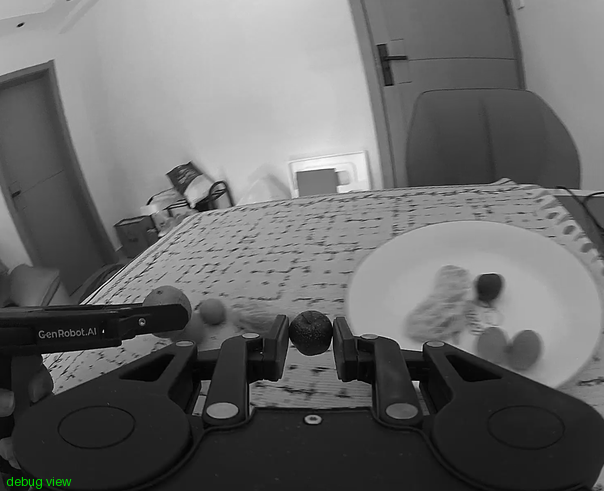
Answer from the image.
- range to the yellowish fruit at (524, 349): 14.7 centimeters
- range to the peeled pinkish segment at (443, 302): 21.0 centimeters
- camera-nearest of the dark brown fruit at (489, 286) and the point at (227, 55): the dark brown fruit at (489, 286)
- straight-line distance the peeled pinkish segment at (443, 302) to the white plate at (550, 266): 10.9 centimeters
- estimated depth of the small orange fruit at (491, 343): 14.4 centimeters
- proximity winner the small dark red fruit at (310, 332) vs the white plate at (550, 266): the small dark red fruit
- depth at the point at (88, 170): 213.4 centimeters
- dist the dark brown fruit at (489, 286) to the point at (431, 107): 56.5 centimeters
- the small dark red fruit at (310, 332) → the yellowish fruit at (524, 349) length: 14.0 centimeters
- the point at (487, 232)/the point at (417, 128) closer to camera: the point at (487, 232)
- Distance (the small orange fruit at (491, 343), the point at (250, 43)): 185.8 centimeters
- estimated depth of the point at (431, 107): 61.9 centimeters
